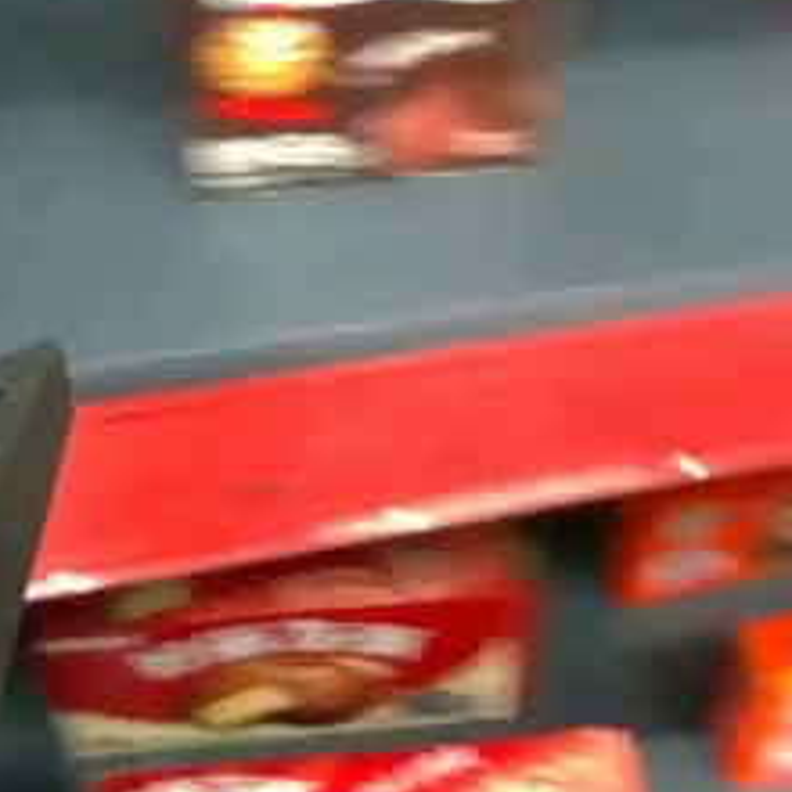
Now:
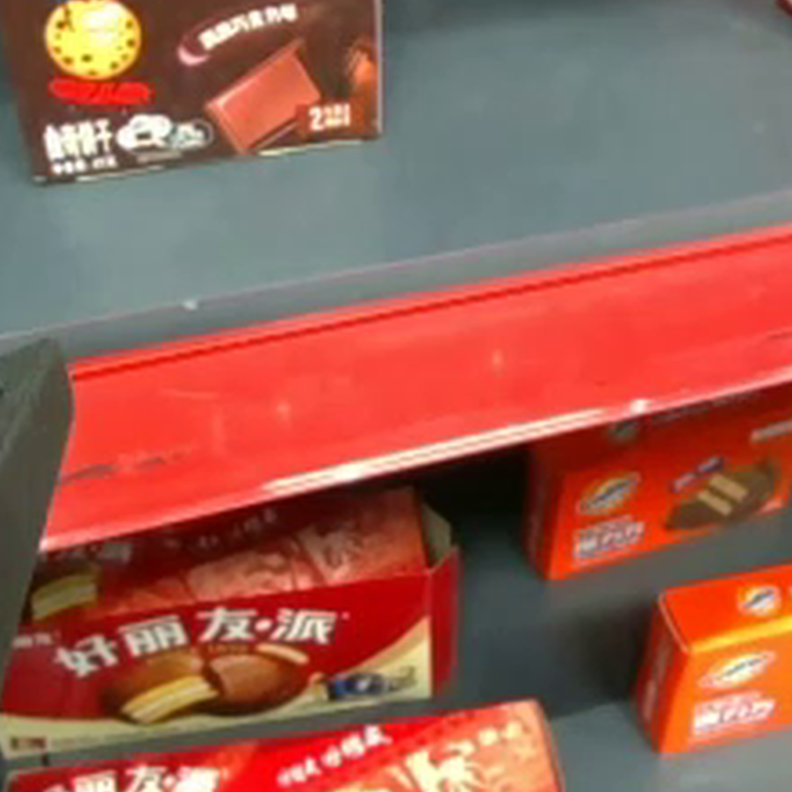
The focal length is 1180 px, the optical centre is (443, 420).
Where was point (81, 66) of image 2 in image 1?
[251, 84]
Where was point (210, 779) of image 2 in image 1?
[291, 791]
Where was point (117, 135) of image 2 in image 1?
[271, 151]
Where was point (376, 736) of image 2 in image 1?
[459, 757]
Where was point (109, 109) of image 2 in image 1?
[276, 127]
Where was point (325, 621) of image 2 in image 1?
[403, 635]
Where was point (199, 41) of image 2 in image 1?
[370, 63]
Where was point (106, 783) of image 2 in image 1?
[187, 789]
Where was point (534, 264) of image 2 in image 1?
[688, 300]
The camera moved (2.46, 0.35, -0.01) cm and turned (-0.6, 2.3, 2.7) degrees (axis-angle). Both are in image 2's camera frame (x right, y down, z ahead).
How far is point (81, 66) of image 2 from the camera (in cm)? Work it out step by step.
In image 1: (251, 84)
Lens distortion: small
Without the rotation = (251, 84) rotated by (0.6, -2.3, -2.7) degrees = (185, 79)
Parallax in x = 185 − 81 = 104 px
Pixels from centre = 185 − 443 = -258 px
Depth = (focal length × move right − pixels from centre × move ahead) ÷ parallax = (1180 × 2.46 − (-258) × (-0.01)) ÷ 104 = (2902.8 − 2.58) ÷ 104 = 2900.22 ÷ 104 = 27.9 cm
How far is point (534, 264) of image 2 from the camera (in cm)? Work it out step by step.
In image 1: (688, 300)
Lens distortion: small
Without the rotation = (688, 300) rotated by (0.6, -2.3, -2.7) degrees = (633, 278)
Parallax in x = 633 − 534 = 99 px
Pixels from centre = 633 − 443 = 190 px
Depth = (focal length × move right − pixels from centre × move ahead) ÷ parallax = (1180 × 2.46 − 190 × (-0.01)) ÷ 99 = (2902.8 − (-1.9)) ÷ 99 = 2904.7 ÷ 99 = 29.3 cm
